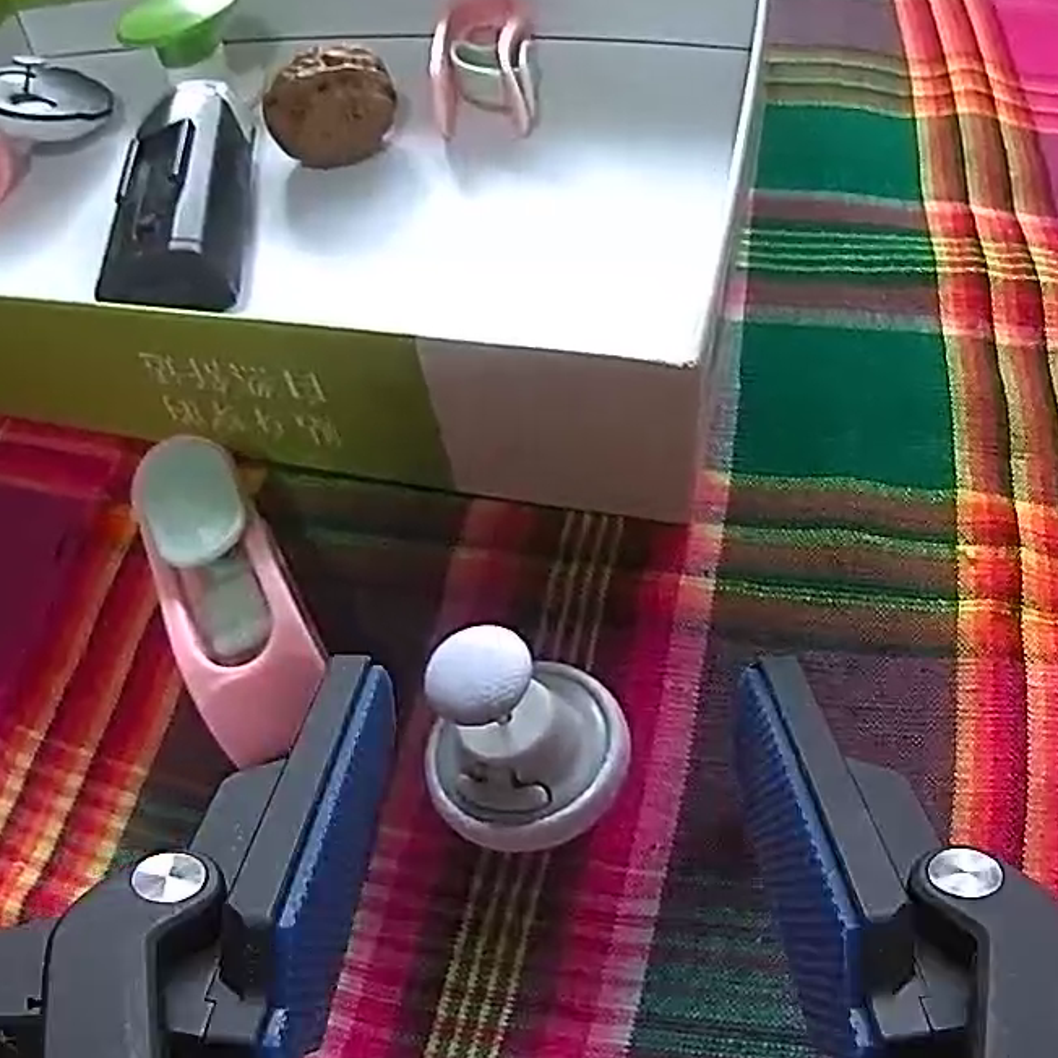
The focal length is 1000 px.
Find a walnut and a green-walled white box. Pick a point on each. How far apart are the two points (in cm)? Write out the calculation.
Walnut: at (331, 104), depth ≈ 20.4 cm
Green-walled white box: at (494, 309), depth ≈ 18.5 cm
Gap across the image ≈ 6.0 cm
Depth gap = 20.4 − 18.5 = 1.9 cm
Total distance = √(gap across the image² + depth gap²) = √(6.0² + 1.9²) = 6.3 cm
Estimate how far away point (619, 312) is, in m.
0.18
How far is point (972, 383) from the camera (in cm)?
16.4
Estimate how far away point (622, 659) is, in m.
0.14
